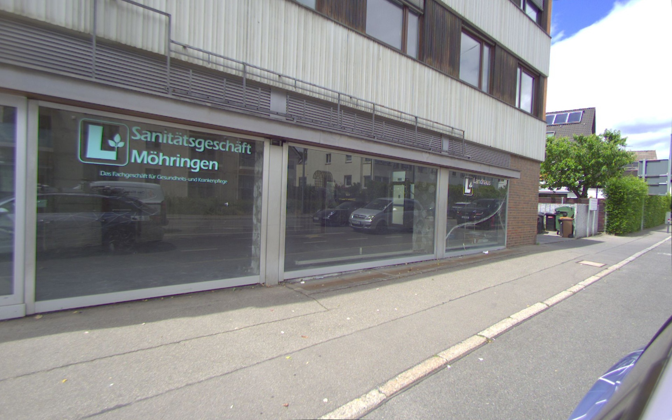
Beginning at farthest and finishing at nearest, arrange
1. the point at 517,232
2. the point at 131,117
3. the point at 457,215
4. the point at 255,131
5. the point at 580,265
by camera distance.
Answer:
1. the point at 457,215
2. the point at 517,232
3. the point at 580,265
4. the point at 255,131
5. the point at 131,117

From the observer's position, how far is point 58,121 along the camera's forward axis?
7273mm

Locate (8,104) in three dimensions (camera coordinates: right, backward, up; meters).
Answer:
(-3.38, -3.63, 1.02)

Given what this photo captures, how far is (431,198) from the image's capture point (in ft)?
29.2

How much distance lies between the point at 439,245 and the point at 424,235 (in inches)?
18.0

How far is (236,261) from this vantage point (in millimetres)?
6505

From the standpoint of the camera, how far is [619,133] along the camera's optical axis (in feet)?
65.3

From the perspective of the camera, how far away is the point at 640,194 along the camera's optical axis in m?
19.6

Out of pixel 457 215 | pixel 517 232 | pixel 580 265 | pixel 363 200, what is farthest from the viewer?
pixel 363 200

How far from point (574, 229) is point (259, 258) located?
16699mm

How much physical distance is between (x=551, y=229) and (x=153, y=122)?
2113cm

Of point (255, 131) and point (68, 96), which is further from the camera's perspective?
point (255, 131)

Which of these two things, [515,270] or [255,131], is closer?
[255,131]

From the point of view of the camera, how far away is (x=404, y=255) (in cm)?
816

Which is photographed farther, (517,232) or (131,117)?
(517,232)

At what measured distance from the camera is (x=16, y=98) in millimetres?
3667

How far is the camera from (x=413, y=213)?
8.11m

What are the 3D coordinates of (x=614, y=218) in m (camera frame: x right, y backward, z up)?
(15.24, -18.75, -0.64)

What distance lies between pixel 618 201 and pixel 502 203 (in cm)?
1248

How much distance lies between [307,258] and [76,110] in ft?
14.7

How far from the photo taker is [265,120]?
518 cm

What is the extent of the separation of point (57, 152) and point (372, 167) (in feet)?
47.6

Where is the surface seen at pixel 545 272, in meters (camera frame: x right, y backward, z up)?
(4.71, -7.65, -1.41)
